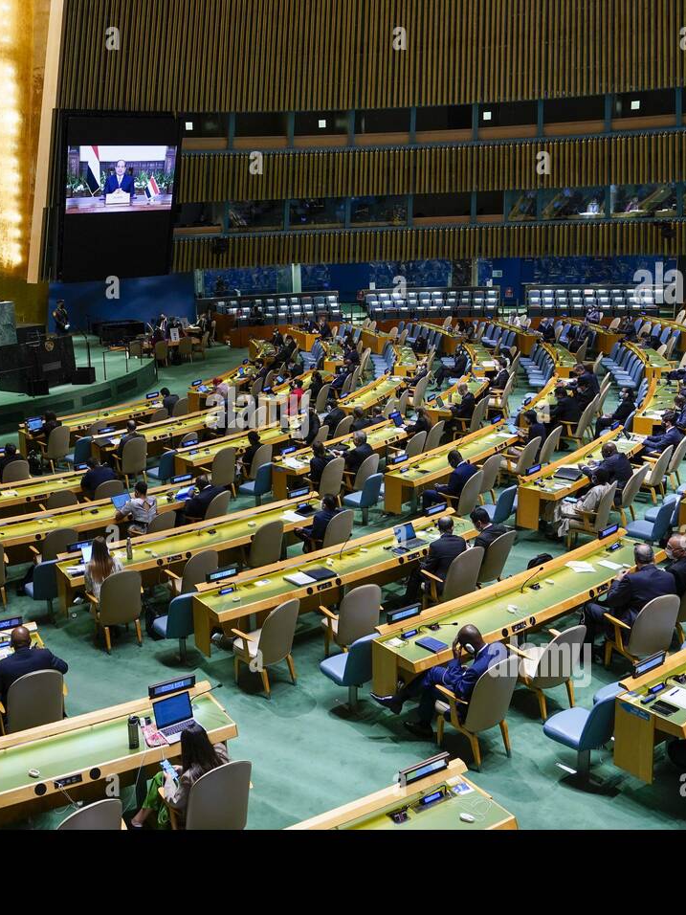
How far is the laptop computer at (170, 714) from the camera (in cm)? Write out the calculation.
Edge pixels: (172, 694), (172, 742)
Real size ≈ 30.9 cm
Size in the image = 742 - 694 = 48 px
Focal length ≈ 970 px
Distance from the camera = focal length · real size / size in the image = 970 · 30.9 / 48 = 624.4 cm
